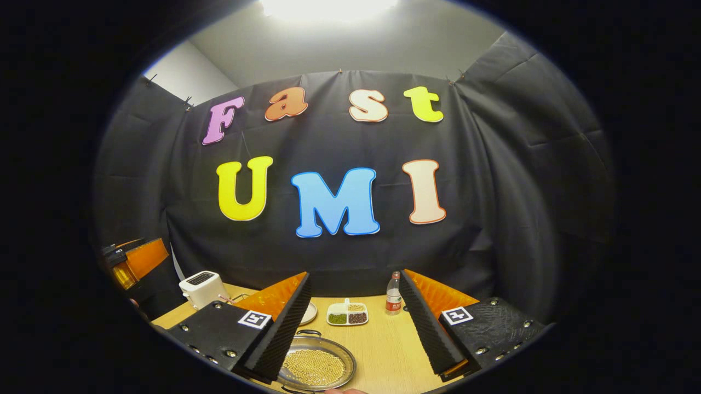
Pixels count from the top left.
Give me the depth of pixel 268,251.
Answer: 68.2 cm
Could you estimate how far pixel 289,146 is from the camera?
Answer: 69.6 cm
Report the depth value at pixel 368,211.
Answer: 69.8 cm
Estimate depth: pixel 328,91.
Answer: 71.4 cm
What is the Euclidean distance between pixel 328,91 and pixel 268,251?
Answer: 91.4 cm
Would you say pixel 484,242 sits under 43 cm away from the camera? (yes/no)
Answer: no
